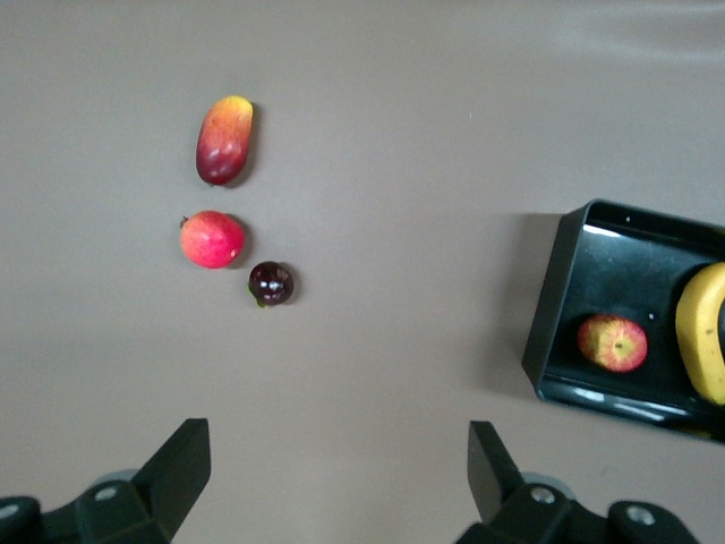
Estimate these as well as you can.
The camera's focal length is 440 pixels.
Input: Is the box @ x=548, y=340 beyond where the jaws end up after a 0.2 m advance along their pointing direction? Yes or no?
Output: yes
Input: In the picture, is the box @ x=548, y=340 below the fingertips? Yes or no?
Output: no
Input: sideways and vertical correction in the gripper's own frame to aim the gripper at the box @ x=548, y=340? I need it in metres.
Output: right 0.223 m, down 0.042 m
